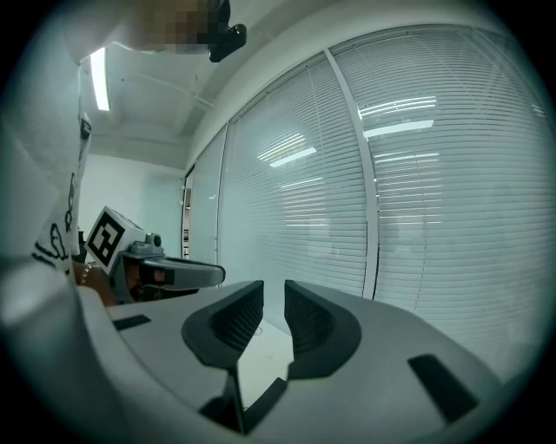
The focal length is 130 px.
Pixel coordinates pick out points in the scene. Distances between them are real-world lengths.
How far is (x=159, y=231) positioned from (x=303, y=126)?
9.590 ft

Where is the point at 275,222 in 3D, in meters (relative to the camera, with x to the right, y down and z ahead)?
(-0.012, 0.017, 0.666)

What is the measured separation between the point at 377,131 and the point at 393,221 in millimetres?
343

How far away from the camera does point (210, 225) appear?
115.7 cm

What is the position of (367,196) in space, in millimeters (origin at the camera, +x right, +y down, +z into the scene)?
(287, -74, 374)

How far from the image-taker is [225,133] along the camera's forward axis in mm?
1146

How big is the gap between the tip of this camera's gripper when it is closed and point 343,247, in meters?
0.43

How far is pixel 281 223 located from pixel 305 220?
13.3cm

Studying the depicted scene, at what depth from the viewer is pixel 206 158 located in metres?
1.50

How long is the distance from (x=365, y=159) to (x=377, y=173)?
6.4 cm

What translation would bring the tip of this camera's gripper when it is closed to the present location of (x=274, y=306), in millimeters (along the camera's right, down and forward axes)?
(-15, 417, 521)

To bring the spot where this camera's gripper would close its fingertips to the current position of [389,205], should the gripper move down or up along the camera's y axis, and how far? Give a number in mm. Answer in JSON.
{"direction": "up", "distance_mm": 97}

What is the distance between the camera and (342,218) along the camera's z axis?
46.2 cm

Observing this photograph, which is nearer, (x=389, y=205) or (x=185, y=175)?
(x=389, y=205)

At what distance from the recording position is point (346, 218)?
1.486 feet

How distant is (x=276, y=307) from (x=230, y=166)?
106.0cm

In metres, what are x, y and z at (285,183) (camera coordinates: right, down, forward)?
(0.036, -0.179, 0.641)

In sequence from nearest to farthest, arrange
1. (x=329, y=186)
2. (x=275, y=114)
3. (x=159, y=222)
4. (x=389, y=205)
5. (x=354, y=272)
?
(x=389, y=205) < (x=354, y=272) < (x=329, y=186) < (x=275, y=114) < (x=159, y=222)

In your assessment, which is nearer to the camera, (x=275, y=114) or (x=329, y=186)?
(x=329, y=186)

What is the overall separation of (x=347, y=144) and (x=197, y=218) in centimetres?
164.4

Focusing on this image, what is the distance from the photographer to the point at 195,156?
6.234 ft

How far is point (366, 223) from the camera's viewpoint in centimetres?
40.6

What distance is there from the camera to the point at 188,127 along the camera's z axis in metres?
2.28

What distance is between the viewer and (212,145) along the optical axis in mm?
1414

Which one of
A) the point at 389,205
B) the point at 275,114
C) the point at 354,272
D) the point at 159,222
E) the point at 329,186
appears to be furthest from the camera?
the point at 159,222

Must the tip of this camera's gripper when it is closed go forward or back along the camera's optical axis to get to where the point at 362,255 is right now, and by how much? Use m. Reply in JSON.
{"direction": "forward", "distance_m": 0.299}

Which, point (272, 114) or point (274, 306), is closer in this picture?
point (274, 306)
